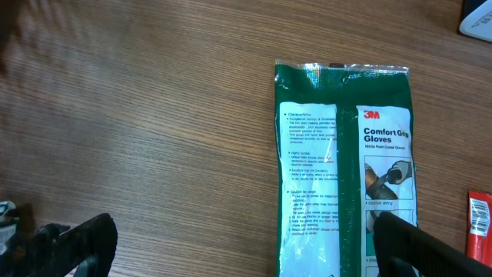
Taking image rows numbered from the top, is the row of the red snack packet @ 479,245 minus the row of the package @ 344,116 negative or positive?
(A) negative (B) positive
(B) positive
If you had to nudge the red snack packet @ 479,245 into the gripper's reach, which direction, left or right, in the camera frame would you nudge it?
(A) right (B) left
(B) left
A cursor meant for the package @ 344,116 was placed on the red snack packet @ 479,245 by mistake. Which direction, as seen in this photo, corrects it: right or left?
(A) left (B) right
(A) left
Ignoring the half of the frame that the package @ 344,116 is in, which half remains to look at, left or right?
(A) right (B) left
(B) left
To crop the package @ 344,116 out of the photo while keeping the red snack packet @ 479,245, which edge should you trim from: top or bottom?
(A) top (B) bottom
(A) top
